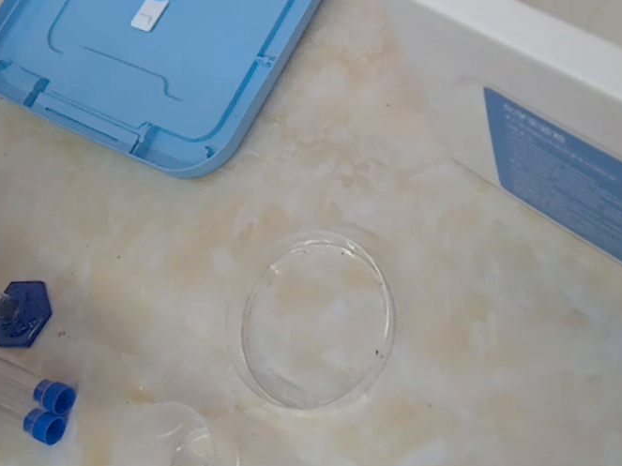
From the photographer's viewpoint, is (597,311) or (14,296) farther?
(14,296)

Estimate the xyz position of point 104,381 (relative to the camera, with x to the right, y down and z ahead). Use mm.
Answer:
(-119, 80, 373)

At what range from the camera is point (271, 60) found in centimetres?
40.6

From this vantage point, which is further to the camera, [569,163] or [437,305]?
[437,305]

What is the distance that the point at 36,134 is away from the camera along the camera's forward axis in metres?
0.457

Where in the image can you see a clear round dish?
[316, 317]

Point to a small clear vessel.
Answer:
(185,464)

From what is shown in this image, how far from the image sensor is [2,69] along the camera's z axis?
483 millimetres

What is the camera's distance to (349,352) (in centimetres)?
33.5

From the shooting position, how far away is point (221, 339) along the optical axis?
35.9 cm

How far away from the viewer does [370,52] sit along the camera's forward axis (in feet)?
1.292

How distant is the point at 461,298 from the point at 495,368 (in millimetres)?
37

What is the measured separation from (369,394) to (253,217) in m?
0.121

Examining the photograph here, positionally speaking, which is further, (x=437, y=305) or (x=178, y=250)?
(x=178, y=250)

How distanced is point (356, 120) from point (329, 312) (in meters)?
0.112

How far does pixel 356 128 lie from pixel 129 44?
186 millimetres

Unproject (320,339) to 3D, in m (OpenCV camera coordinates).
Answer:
(0.006, 0.054, 0.342)

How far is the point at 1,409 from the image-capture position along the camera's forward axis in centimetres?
38.7

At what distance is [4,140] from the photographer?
46.5 cm
